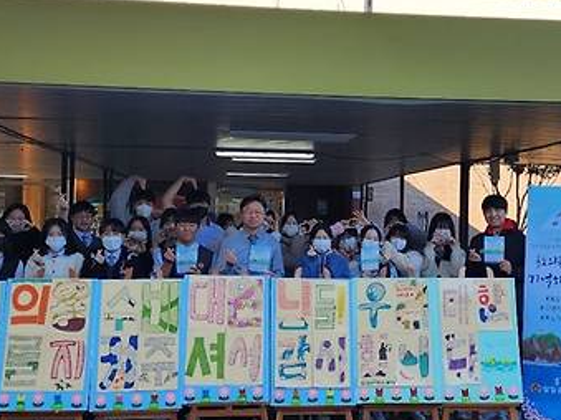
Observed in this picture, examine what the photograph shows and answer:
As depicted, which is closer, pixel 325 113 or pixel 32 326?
pixel 32 326

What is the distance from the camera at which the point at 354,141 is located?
34.2 ft

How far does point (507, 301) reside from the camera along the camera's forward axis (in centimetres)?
651

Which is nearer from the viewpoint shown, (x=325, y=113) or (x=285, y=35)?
(x=285, y=35)

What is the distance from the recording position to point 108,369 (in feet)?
19.1

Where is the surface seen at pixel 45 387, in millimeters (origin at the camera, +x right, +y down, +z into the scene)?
(-1625, 1232, 5673)

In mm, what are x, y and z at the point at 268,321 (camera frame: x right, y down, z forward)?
(-87, 817, 6115)

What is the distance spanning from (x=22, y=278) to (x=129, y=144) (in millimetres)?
5386

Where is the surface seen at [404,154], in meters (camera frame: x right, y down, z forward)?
(1.80, -0.81, 12.33)

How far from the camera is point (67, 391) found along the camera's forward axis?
5687mm

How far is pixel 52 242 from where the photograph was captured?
6284mm

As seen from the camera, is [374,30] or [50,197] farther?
[50,197]

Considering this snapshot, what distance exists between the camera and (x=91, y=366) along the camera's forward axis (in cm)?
579

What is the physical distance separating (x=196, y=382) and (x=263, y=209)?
4.91ft

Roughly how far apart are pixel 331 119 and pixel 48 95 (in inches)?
113

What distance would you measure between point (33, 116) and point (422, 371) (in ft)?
14.9

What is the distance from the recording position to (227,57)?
6.09 m

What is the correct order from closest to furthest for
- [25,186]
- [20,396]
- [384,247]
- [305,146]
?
[20,396] → [384,247] → [305,146] → [25,186]

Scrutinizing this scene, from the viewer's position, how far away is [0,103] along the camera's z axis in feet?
23.4

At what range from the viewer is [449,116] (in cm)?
806

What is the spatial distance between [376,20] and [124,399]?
333cm

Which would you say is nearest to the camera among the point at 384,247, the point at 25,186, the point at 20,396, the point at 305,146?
the point at 20,396

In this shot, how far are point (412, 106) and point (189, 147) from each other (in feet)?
15.8
